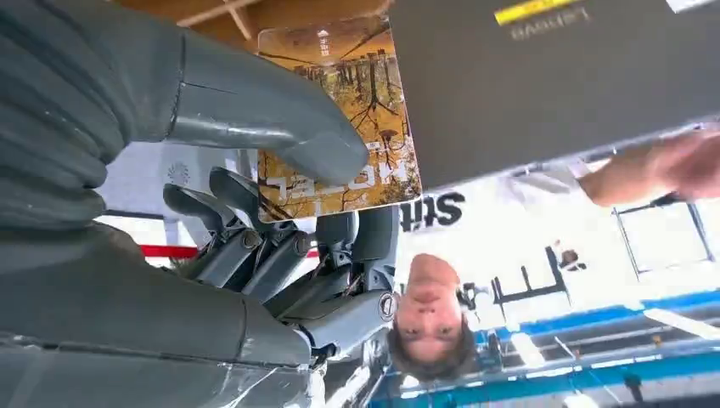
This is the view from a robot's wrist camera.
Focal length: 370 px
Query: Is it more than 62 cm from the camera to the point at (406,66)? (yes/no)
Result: no
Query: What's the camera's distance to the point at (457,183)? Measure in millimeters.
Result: 270
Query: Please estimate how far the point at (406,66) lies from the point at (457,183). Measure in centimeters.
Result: 11.7
